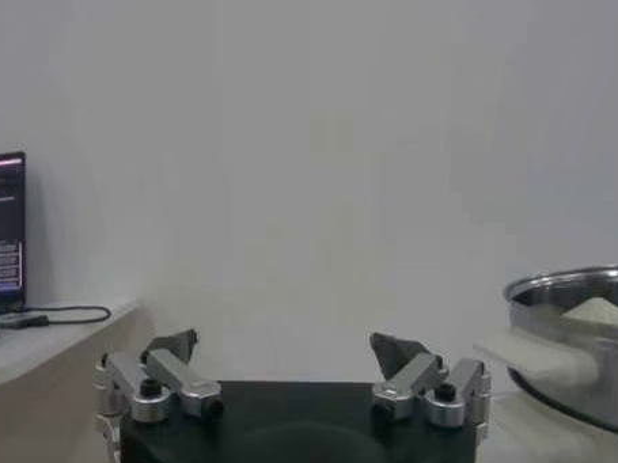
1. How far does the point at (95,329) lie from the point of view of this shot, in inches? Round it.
21
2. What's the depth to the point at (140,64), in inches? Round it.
27
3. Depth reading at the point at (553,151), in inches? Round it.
27
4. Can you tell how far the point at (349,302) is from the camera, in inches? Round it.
28
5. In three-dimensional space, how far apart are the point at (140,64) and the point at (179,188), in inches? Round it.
8
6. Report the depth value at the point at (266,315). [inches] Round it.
28
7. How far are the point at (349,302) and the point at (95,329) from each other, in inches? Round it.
14
